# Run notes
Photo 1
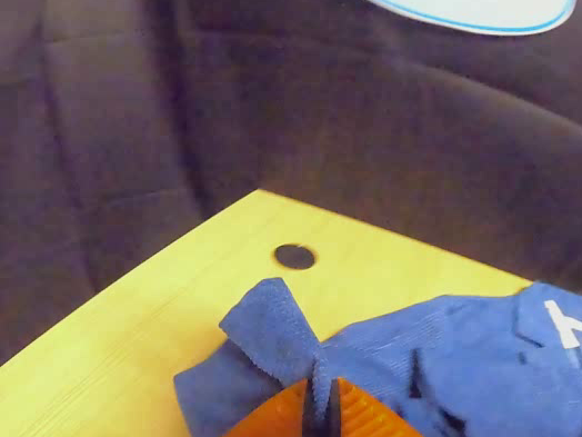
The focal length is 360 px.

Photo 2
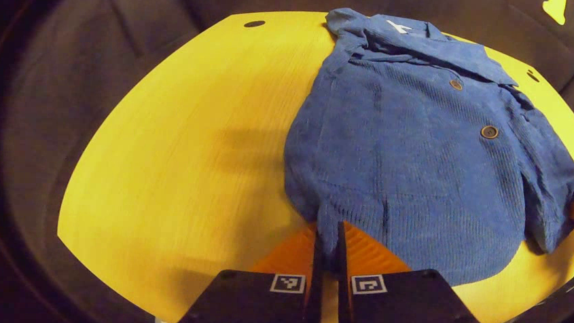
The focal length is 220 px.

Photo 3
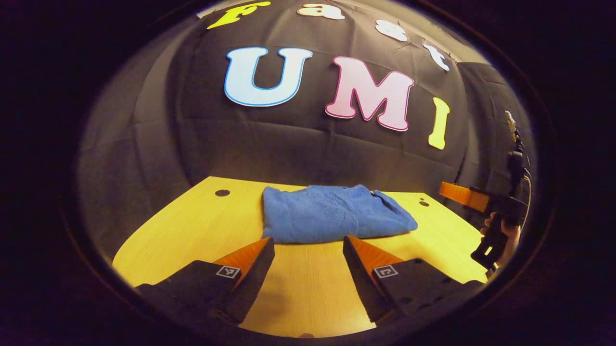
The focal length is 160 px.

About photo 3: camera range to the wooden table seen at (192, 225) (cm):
28.8
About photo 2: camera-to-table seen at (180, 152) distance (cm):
23.6
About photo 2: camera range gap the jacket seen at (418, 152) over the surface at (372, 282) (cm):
11.8
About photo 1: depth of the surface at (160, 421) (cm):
22.5
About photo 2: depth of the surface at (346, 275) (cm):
8.5
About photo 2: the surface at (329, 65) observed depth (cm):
28.8
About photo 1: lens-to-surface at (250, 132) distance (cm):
52.7
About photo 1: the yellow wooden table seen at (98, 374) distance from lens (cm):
25.9
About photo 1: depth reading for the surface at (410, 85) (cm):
37.5
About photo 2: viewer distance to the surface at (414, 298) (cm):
5.7
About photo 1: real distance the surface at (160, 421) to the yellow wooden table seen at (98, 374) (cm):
8.3
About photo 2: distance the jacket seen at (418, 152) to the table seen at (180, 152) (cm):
26.4
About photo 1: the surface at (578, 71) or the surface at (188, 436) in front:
surface at (188, 436)
